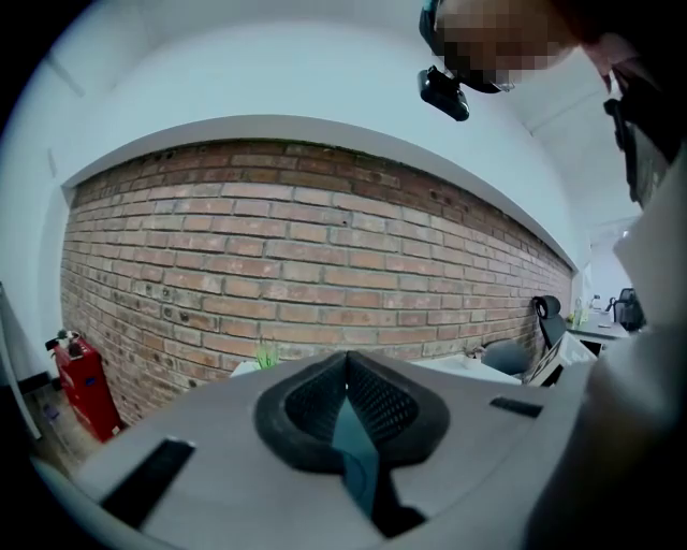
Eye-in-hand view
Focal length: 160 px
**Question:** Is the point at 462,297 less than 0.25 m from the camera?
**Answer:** no

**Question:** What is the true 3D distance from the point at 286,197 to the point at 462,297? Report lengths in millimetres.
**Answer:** about 721 mm

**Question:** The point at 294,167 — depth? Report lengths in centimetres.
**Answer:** about 44.8 cm

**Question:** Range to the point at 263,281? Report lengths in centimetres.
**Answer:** about 42.2 cm

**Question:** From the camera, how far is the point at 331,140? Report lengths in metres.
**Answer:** about 0.404 m

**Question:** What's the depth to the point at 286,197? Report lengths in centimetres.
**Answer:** about 44.2 cm

